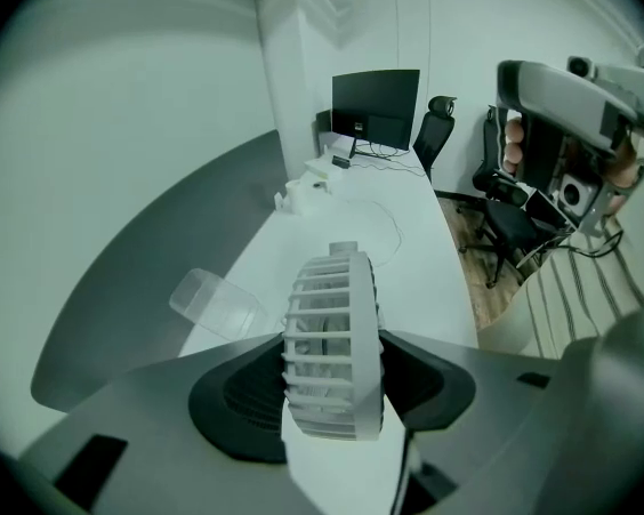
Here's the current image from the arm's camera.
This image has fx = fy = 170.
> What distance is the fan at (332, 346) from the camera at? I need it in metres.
0.083 metres
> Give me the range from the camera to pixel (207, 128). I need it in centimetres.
45.9 centimetres
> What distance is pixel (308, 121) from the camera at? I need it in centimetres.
76.4 centimetres
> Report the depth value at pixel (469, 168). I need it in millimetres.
1411 millimetres
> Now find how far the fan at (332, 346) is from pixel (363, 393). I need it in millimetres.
28 millimetres
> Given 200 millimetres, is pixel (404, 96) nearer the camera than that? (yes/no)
no
